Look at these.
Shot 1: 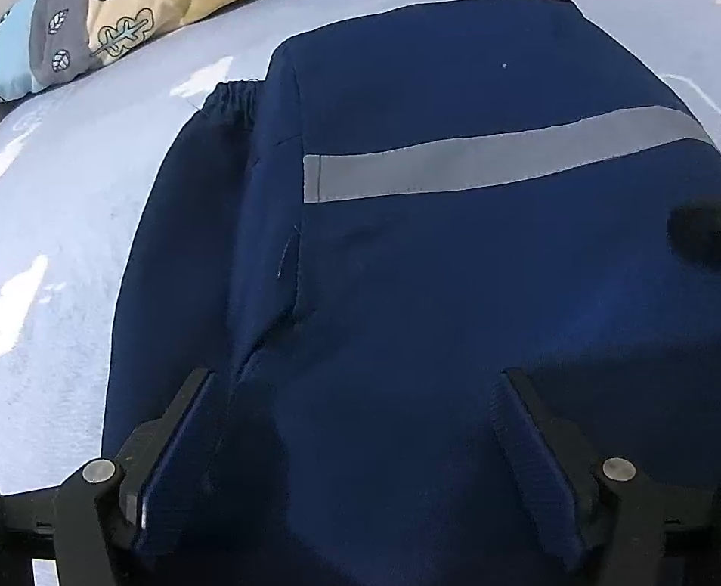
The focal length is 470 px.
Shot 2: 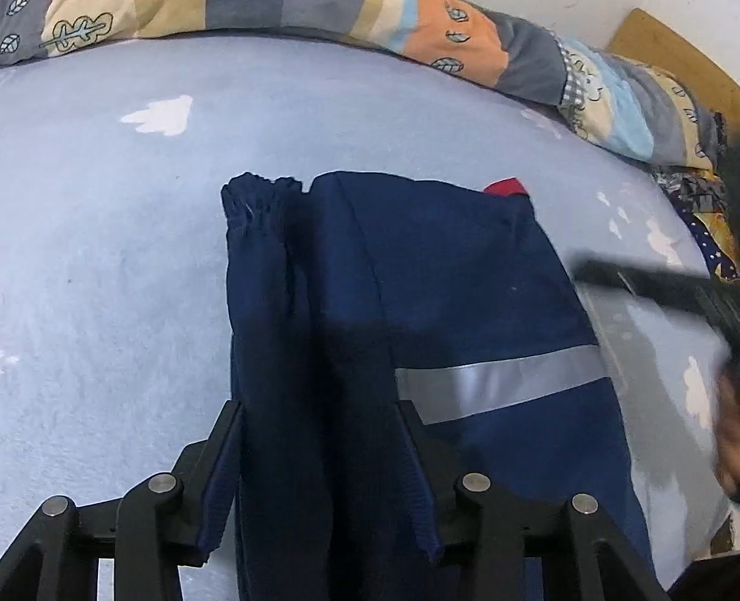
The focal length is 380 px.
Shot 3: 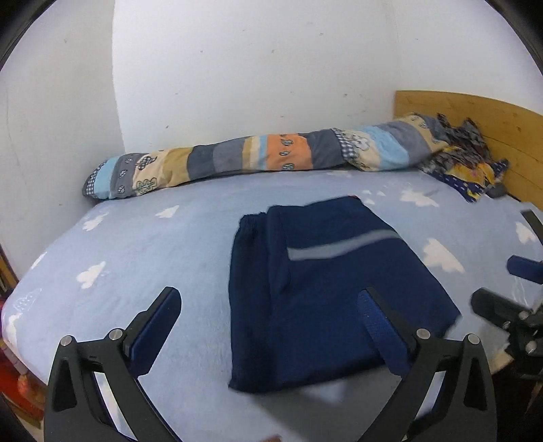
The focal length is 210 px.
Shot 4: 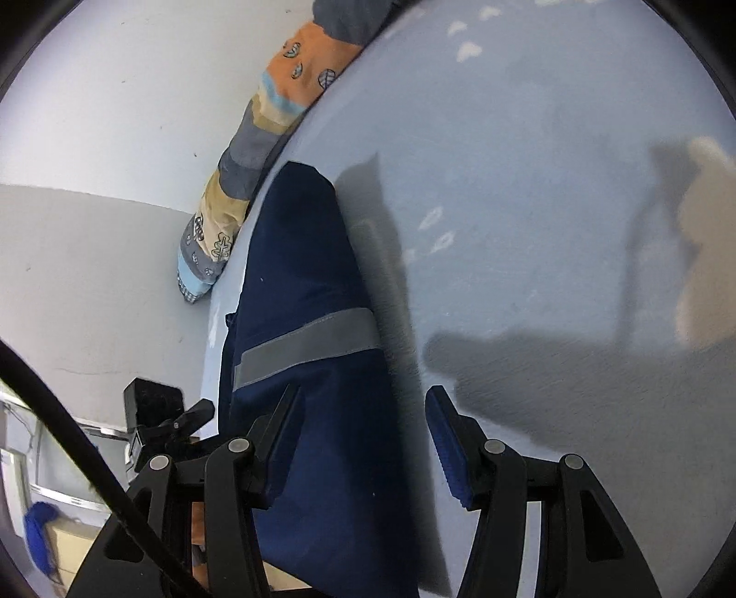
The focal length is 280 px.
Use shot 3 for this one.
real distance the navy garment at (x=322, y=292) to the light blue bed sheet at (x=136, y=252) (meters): 0.414
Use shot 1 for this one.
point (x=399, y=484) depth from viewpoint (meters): 0.113
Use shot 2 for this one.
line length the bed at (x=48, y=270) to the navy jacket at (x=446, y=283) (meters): 0.259
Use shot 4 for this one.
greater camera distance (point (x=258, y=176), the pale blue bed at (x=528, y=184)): point (x=258, y=176)
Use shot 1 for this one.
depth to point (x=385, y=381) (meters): 0.131
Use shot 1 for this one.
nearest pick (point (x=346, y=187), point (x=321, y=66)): point (x=346, y=187)
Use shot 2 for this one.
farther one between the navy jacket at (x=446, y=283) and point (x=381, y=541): navy jacket at (x=446, y=283)
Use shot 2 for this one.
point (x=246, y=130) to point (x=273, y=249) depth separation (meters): 0.161
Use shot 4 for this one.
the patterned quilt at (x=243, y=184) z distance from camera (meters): 0.631
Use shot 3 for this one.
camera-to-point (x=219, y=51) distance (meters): 0.927
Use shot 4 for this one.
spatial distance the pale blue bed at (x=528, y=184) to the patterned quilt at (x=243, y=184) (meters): 0.698
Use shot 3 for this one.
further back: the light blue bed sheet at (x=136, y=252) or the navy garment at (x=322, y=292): light blue bed sheet
